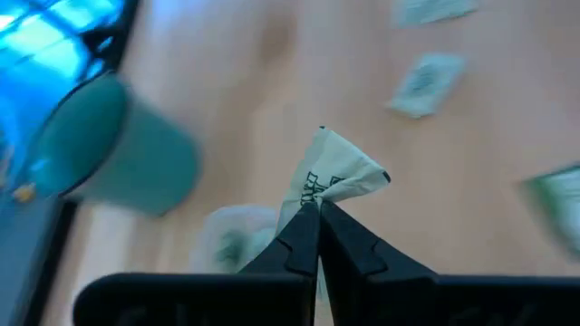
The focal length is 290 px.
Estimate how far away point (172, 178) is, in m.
0.266
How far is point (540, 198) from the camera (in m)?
0.171
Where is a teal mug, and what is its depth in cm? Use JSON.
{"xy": [111, 155], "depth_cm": 21.1}
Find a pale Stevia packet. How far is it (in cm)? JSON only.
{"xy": [431, 78], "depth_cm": 22.9}
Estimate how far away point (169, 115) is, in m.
0.360
